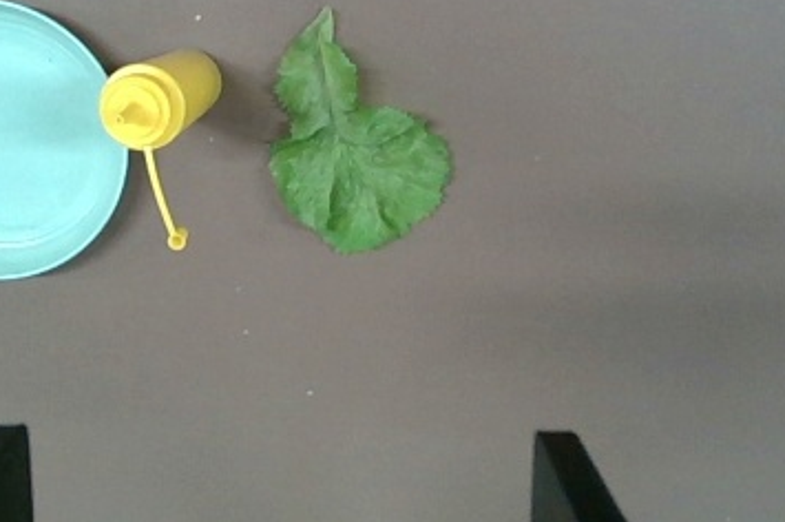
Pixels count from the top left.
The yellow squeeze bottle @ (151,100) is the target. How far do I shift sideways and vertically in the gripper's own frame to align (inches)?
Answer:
Left by 3.5in; up by 1.8in.
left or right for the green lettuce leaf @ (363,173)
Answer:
Right.
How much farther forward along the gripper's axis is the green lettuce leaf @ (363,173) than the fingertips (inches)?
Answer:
17.4in.
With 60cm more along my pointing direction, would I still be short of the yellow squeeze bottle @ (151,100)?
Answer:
No.
